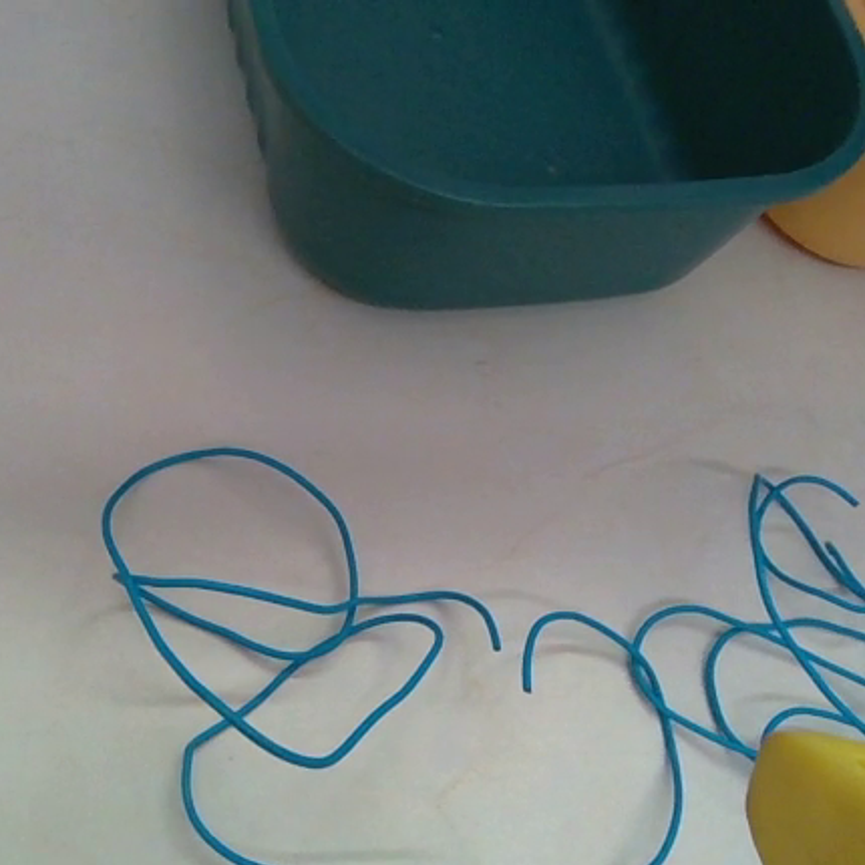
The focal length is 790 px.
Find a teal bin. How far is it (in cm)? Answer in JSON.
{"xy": [469, 151], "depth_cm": 25.1}
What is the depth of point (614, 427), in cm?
22.8
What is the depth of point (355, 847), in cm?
17.5
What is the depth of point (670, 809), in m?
0.192
